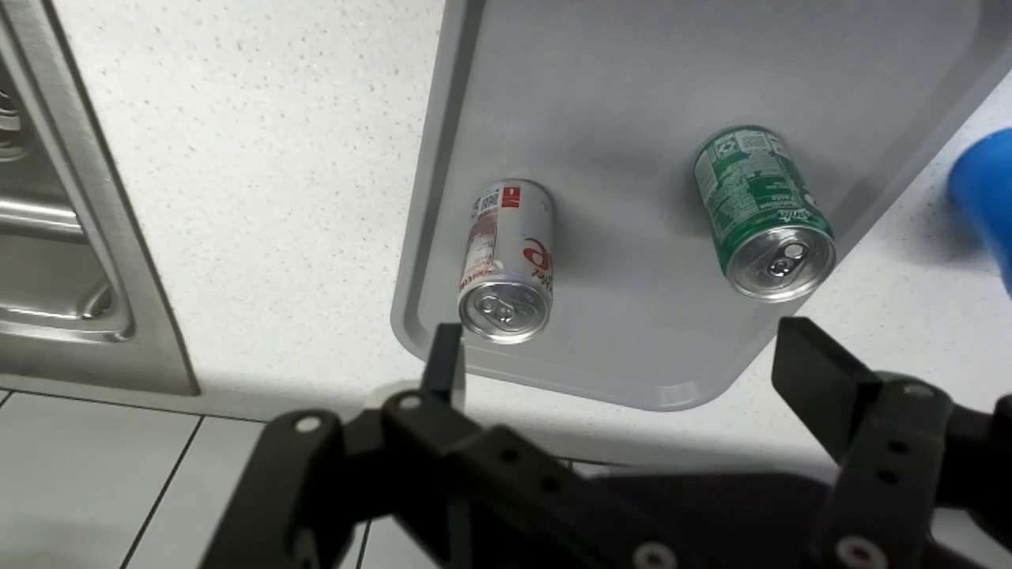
**Which side of the frame, right or left, would you cut away to lose the green can at [759, 198] while keeping the silver can at [510, 245]?**
right

**If a sheet were pulled sideways across the picture so it covered the green can at [759, 198] before the silver can at [510, 245], which side would it come from, left or right?**
right

